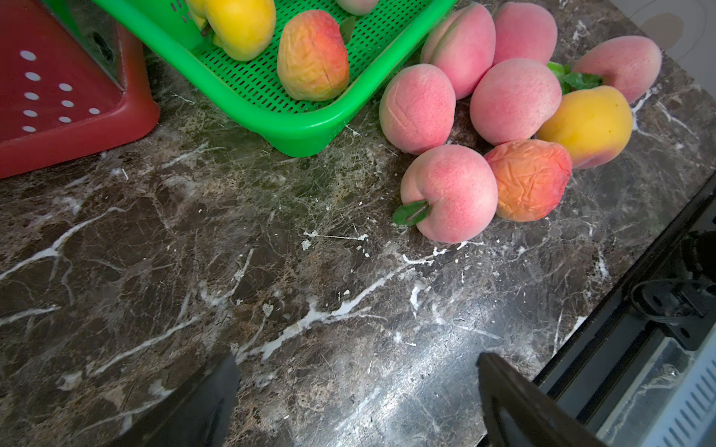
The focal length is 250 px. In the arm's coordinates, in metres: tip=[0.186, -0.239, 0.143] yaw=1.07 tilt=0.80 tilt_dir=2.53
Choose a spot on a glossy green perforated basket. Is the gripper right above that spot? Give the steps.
Glossy green perforated basket: pixel (299, 126)
Where the gripper would land: (337, 333)
Error right in the image ≈ -0.033 m
Error up in the image ≈ 0.125 m
Image right, in the arm's axes = (cos(yaw), sin(yaw)) = (cos(1.07), sin(1.07)) = (0.480, 0.877)
Image up, in the arm's axes = (-sin(yaw), cos(yaw)) = (-0.877, 0.480)
Move = error right * image right + error up * image up = -0.033 * (0.480, 0.877) + 0.125 * (-0.877, 0.480) = (-0.125, 0.031) m
New position = tip + move = (0.186, -0.239) + (-0.125, 0.031) = (0.061, -0.208) m
Length of the move = sqrt((-0.125)^2 + 0.031^2) = 0.129 m
Lined up (within 0.02 m)? 0.129 >= 0.02, so no
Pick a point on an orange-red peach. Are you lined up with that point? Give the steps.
Orange-red peach: pixel (530, 165)
Where the gripper would land: (337, 333)
Error right in the image ≈ 0.163 m
Error up in the image ≈ 0.131 m
Image right, in the arm's axes = (cos(yaw), sin(yaw)) = (cos(1.07), sin(1.07)) = (0.480, 0.877)
Image up, in the arm's axes = (-sin(yaw), cos(yaw)) = (-0.877, 0.480)
Move = error right * image right + error up * image up = 0.163 * (0.480, 0.877) + 0.131 * (-0.877, 0.480) = (-0.037, 0.206) m
New position = tip + move = (0.186, -0.239) + (-0.037, 0.206) = (0.149, -0.033) m
Length of the move = sqrt((-0.037)^2 + 0.206^2) = 0.209 m
Lined up (within 0.02 m)? 0.209 >= 0.02, so no
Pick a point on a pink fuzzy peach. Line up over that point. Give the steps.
Pink fuzzy peach: pixel (418, 97)
Where the gripper would land: (337, 333)
Error right in the image ≈ 0.064 m
Error up in the image ≈ 0.187 m
Image right, in the arm's axes = (cos(yaw), sin(yaw)) = (cos(1.07), sin(1.07)) = (0.480, 0.877)
Image up, in the arm's axes = (-sin(yaw), cos(yaw)) = (-0.877, 0.480)
Move = error right * image right + error up * image up = 0.064 * (0.480, 0.877) + 0.187 * (-0.877, 0.480) = (-0.133, 0.146) m
New position = tip + move = (0.186, -0.239) + (-0.133, 0.146) = (0.053, -0.093) m
Length of the move = sqrt((-0.133)^2 + 0.146^2) = 0.197 m
Lined up before the move (within 0.02 m)? 0.197 >= 0.02, so no
